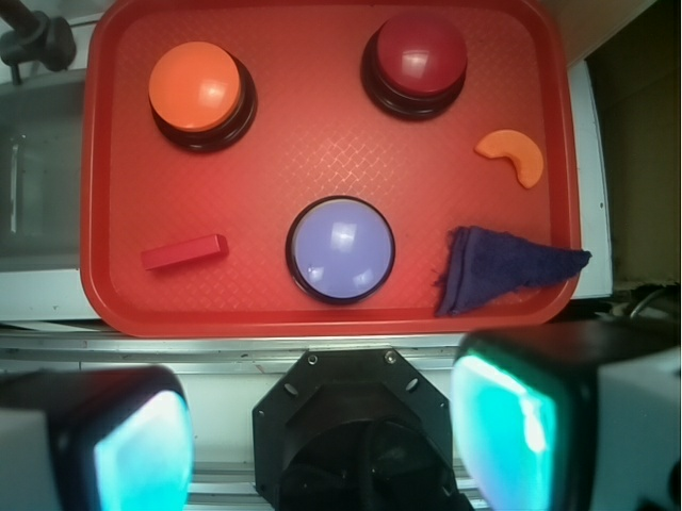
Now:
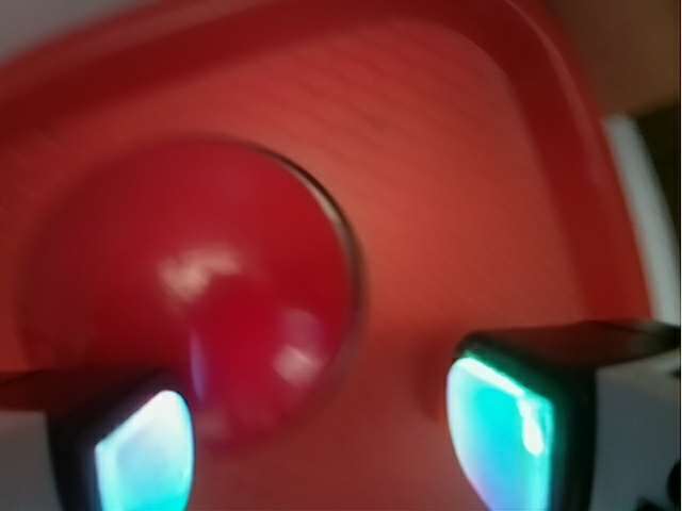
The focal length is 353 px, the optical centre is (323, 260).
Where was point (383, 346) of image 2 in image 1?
[461, 115]
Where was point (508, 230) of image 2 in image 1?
[520, 94]
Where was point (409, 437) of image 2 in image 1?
[460, 151]
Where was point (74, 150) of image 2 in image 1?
[379, 17]
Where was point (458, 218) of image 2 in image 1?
[502, 83]
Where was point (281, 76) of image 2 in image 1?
[454, 18]
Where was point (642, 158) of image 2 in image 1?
[592, 95]
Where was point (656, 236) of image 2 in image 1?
[591, 129]
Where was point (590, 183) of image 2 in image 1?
[554, 82]
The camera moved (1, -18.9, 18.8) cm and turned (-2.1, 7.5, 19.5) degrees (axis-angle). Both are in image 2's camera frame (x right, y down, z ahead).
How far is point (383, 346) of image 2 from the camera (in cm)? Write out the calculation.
Match in image 1: (461, 115)
Lens distortion: small
Without the rotation = (461, 115) rotated by (2.1, -7.5, -19.5) degrees = (356, 75)
Disparity in y = 75 - 346 = -271 px
Pixels from centre = 75 - 260 = -185 px
Depth = (focal length * move down - pixels from centre * move ahead) / disparity = (353 * (-18.9) - (-185) * 18.8) / (-271) = (-6671.7 - (-3478)) / (-271) = -3193.7 / (-271) = 11.8 cm
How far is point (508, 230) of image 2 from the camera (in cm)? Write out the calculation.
Match in image 1: (520, 94)
Lens distortion: too large to triangulate
Depth by eye ~ 11.8 cm
